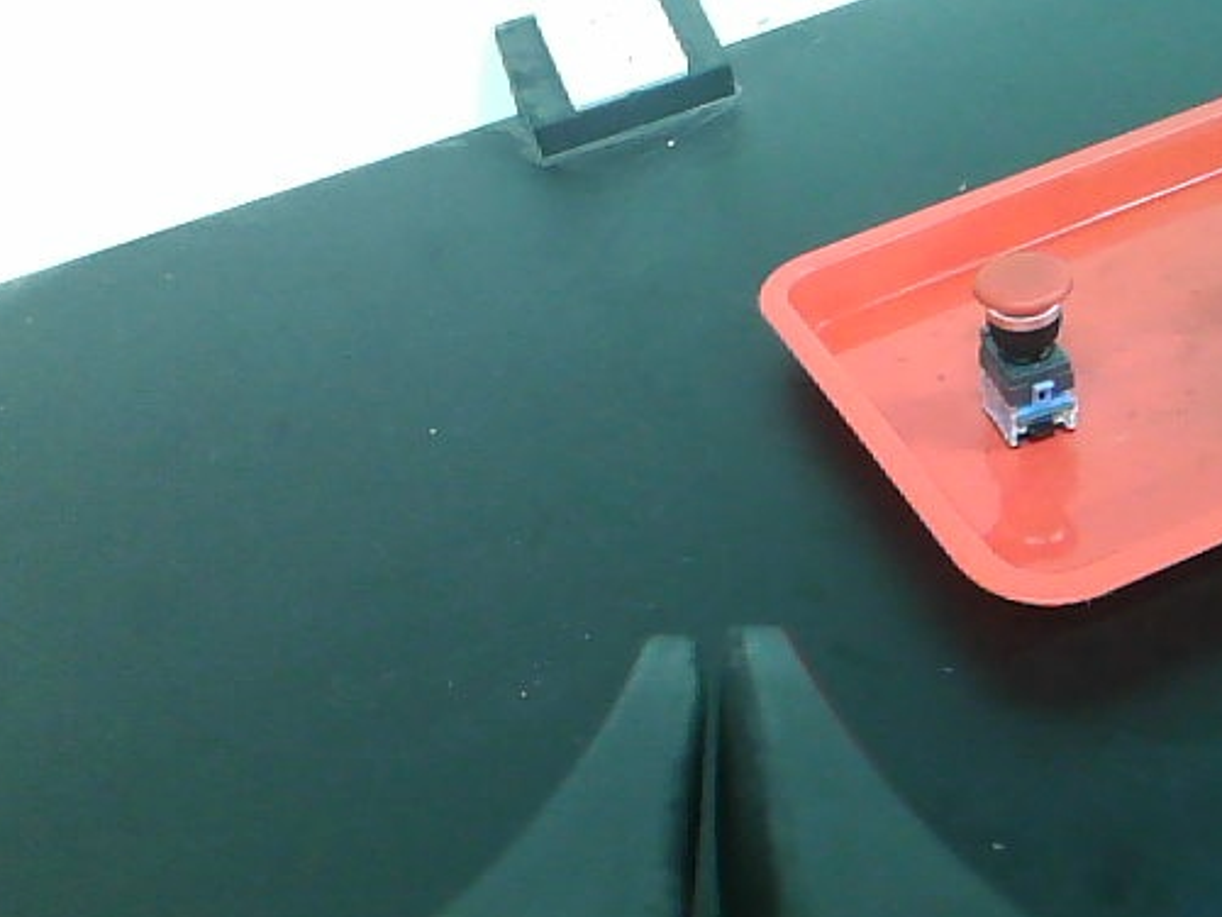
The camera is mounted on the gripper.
Is a rightward sweep from the image centre the one that risks meeting the red cap seen at [1020, 284]?

Yes

Suppose you stand behind the camera facing the same way. Which shoulder, left or right, is the red cap seen at [1020, 284] closer to?

Right

